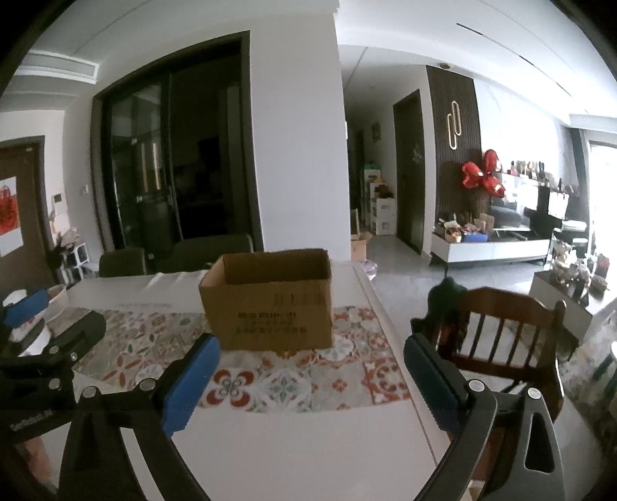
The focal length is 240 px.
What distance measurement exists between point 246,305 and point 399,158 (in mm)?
3464

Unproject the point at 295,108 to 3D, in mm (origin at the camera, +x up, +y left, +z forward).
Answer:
(983, 108, 1257)

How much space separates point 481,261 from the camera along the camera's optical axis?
207.8 cm

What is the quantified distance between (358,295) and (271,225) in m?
1.065

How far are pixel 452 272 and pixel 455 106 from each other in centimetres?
182.7

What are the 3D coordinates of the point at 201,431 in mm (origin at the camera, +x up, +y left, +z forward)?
(-242, 162, 257)

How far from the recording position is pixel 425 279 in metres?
2.193

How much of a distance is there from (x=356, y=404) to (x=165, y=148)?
193.0cm

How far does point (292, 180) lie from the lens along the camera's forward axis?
1.438 metres

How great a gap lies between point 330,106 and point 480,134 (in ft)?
6.458

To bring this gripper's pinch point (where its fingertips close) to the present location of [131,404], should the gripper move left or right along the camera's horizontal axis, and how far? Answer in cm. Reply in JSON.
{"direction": "left", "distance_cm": 6.2}

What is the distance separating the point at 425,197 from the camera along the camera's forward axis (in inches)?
97.02

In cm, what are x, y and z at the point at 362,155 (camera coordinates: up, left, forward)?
(212.2, -97.0, 417.5)

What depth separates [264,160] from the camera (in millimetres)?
1379

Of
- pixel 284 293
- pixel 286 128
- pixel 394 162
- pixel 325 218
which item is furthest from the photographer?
pixel 394 162

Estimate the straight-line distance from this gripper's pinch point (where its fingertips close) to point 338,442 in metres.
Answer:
0.232

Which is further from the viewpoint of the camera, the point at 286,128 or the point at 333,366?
the point at 286,128

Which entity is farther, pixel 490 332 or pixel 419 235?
pixel 419 235

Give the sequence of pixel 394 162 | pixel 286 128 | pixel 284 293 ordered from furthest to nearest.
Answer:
pixel 394 162, pixel 286 128, pixel 284 293

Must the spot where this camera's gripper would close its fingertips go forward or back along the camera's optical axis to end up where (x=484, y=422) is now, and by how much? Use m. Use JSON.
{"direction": "back", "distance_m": 0.083}

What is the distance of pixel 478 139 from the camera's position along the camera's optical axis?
191.8 centimetres

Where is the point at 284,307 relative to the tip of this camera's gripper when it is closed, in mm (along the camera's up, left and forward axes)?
(-33, 47, 258)

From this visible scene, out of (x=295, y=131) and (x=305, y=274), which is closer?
(x=305, y=274)

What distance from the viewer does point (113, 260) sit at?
86.0cm

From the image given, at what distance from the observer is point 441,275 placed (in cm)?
225.4

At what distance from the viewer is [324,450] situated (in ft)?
0.780

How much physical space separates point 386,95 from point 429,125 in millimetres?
1280
